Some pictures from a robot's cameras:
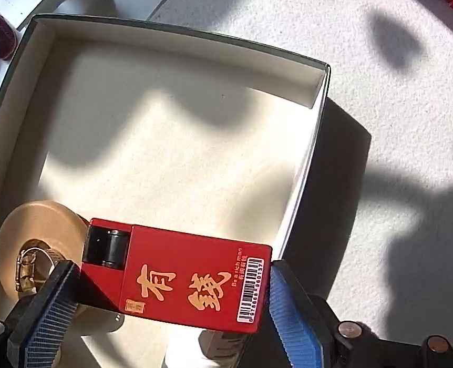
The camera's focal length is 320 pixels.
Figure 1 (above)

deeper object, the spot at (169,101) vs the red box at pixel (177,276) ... The spot at (169,101).
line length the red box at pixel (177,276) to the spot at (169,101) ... 127 mm.
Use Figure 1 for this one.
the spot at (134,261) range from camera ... 103 mm.
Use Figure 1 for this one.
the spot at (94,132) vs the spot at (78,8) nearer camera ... The spot at (94,132).
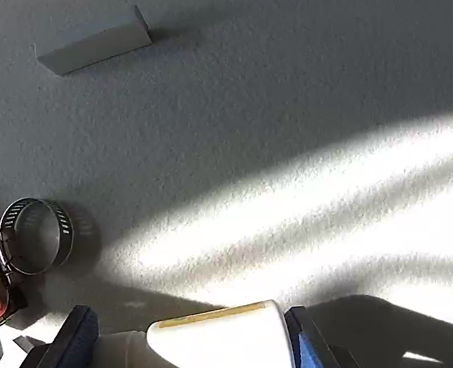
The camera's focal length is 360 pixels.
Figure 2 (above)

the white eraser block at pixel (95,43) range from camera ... 154 mm.
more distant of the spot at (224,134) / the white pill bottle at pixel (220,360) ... The spot at (224,134).
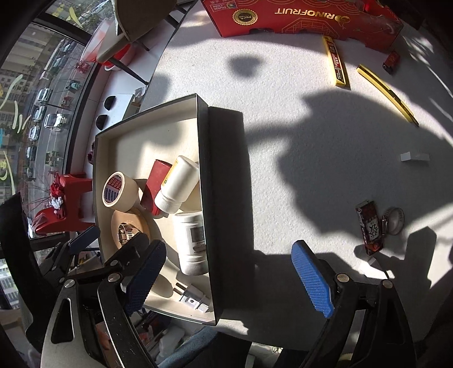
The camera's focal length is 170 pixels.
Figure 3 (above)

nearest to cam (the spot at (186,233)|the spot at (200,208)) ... The spot at (186,233).
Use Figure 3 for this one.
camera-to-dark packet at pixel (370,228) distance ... 148 mm.
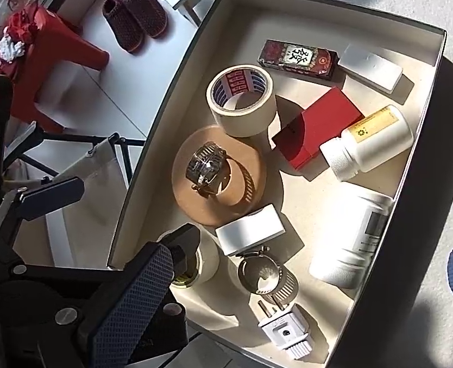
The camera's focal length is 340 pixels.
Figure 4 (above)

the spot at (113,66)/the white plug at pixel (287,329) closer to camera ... The white plug at pixel (287,329).
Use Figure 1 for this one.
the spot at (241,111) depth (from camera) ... 196 mm.
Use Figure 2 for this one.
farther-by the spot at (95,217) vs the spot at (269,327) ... 58 mm.
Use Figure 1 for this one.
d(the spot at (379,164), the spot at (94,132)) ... 188 mm.
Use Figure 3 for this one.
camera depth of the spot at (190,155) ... 208 mm.
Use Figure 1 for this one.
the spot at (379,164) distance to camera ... 194 mm.
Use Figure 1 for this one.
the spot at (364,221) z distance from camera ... 193 mm.
